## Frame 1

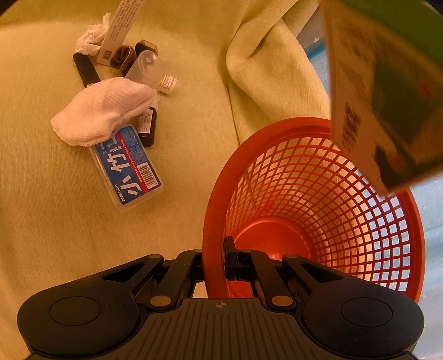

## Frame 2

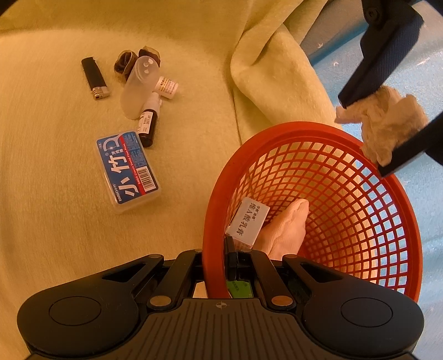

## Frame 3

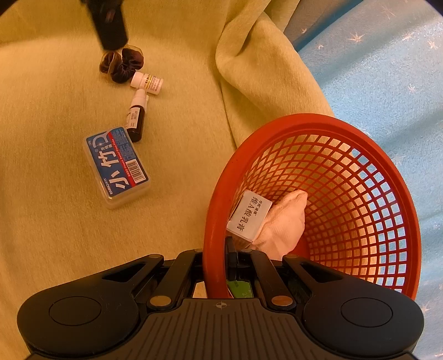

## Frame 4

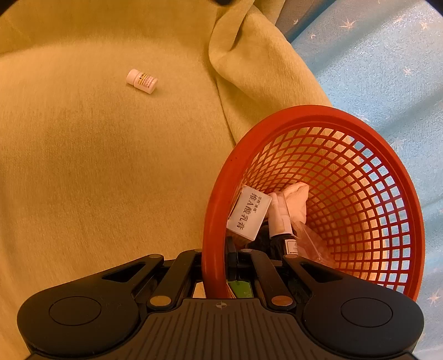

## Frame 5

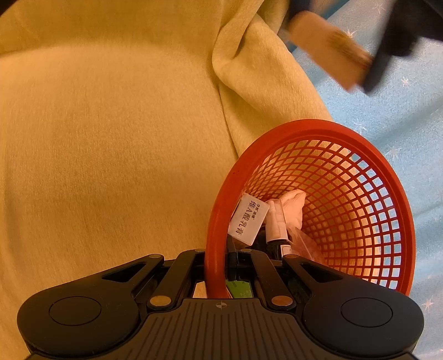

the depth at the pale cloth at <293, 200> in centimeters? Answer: I'd estimate 18.6 cm.
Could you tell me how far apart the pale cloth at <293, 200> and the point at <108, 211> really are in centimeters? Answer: I get 21.1 cm.
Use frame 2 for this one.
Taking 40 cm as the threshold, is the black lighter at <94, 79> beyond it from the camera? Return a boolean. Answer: False
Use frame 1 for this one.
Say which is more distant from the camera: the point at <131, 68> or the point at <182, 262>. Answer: The point at <131, 68> is further.
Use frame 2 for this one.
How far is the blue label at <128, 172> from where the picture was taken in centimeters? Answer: Approximately 19.5 cm.
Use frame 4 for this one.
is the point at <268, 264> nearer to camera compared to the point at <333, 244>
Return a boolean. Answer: True
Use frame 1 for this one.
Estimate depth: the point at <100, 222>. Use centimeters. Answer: Its depth is about 18.3 cm.
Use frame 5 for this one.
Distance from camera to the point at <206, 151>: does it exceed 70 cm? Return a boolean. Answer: False
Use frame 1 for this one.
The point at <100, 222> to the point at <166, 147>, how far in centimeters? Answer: They're about 11.4 cm apart.
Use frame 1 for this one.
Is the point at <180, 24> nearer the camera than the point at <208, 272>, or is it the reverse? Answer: I'd say the point at <208, 272>.
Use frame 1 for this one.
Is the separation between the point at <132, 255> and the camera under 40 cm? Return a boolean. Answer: True
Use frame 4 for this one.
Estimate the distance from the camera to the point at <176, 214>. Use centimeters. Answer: About 26.0 cm from the camera.
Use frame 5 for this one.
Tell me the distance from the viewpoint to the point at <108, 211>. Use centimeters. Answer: Depth: 23.0 cm.
